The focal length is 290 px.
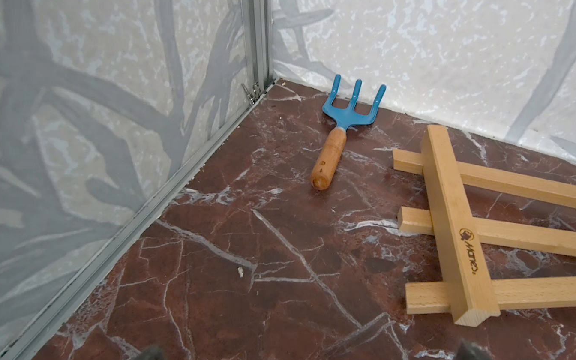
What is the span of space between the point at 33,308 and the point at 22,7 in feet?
0.731

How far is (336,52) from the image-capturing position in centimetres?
42.9

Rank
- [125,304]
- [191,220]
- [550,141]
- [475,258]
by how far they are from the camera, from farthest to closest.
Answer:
[550,141] > [191,220] > [125,304] > [475,258]

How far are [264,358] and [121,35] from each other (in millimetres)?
281

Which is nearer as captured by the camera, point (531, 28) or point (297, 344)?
point (297, 344)

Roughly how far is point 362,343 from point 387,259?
0.073 metres

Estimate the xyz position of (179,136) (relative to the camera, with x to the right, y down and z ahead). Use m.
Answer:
(-0.133, -0.049, 0.375)

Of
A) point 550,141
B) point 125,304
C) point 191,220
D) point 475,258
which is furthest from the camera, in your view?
point 550,141

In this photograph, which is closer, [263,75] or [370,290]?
[370,290]

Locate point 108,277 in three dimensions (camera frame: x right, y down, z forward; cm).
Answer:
(-14.3, 7.4, 24.0)

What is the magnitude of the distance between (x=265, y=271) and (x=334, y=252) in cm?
6.3

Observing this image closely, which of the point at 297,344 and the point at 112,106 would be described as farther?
the point at 112,106

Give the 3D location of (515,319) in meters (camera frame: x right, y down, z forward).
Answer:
(0.186, 0.106, 0.216)

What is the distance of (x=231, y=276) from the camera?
24.1 cm

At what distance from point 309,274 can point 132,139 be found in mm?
224

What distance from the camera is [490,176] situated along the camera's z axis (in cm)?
28.9

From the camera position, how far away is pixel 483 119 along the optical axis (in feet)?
1.298

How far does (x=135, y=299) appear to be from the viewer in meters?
0.228

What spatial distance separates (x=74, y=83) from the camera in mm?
249

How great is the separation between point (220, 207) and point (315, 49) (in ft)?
0.913

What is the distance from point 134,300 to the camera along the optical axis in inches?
8.95

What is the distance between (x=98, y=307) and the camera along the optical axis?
0.224m

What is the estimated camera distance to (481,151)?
351 mm
